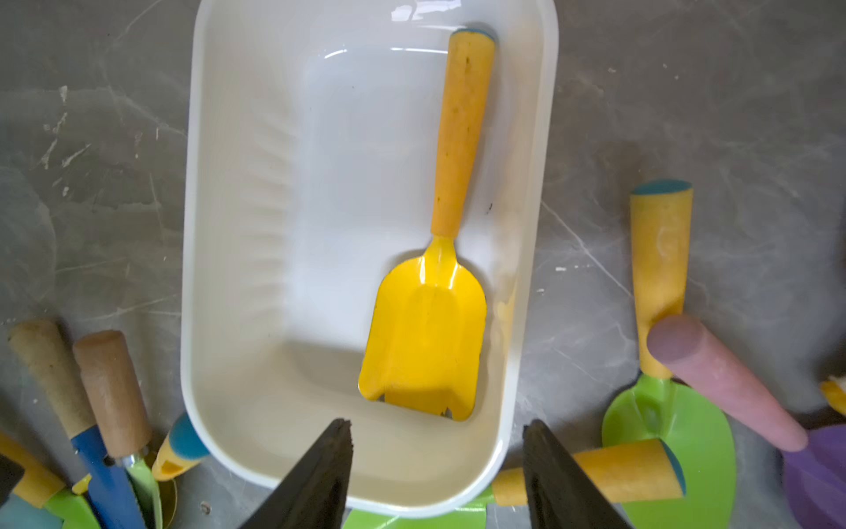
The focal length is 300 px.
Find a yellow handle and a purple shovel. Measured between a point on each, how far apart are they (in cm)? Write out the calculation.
Yellow handle: pixel (471, 45), depth ≈ 15.1 cm
Purple shovel: pixel (683, 344), depth ≈ 14.0 cm
Gap across the image ≈ 17.0 cm
Depth gap = 15.1 - 14.0 = 1.1 cm
Straight-line distance = sqrt(gap across the image^2 + depth gap^2) = sqrt(17.0^2 + 1.1^2) = 17.0 cm
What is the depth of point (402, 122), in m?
0.189
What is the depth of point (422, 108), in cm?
18.7
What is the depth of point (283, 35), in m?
0.171
